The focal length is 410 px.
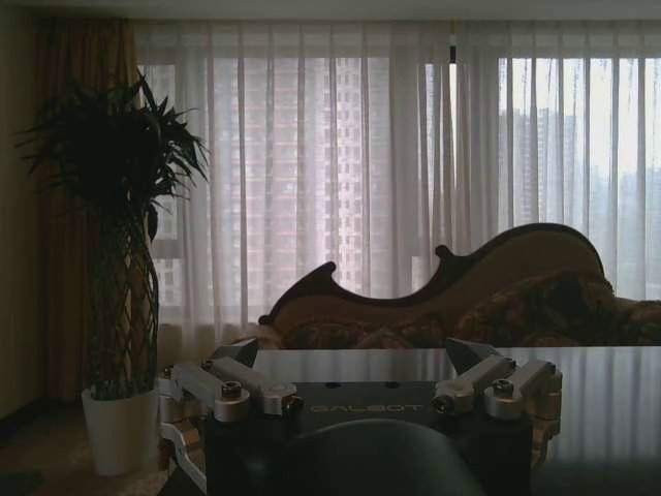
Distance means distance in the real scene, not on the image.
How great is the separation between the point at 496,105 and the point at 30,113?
2761 mm

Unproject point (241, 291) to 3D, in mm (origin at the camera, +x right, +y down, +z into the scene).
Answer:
(-559, 236, 2517)

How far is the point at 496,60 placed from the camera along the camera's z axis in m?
2.55

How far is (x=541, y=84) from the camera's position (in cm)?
255.6

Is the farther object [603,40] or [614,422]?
[603,40]

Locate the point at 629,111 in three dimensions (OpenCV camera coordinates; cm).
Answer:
(189.0, -90.6, 255.9)

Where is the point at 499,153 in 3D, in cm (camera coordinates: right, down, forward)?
(106.2, -63.5, 256.5)

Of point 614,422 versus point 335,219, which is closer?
point 614,422

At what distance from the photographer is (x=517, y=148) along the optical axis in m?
2.56

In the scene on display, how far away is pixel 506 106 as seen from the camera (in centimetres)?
255.3

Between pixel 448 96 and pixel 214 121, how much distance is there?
146.6 centimetres

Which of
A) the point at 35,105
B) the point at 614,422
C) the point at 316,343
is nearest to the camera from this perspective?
the point at 614,422

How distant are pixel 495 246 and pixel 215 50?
6.564 ft

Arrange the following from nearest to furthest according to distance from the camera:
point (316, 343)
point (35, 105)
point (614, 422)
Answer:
point (614, 422) < point (316, 343) < point (35, 105)

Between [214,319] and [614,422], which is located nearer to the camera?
[614,422]

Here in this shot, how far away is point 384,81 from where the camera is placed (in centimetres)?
251.0

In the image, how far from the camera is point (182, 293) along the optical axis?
2546 millimetres

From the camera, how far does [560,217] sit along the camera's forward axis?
8.385 ft

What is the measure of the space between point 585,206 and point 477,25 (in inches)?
52.25

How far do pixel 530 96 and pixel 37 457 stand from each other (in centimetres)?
333.1

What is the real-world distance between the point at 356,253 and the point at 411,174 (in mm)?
601

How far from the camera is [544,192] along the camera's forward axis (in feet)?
8.44

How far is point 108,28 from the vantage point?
232.9 centimetres
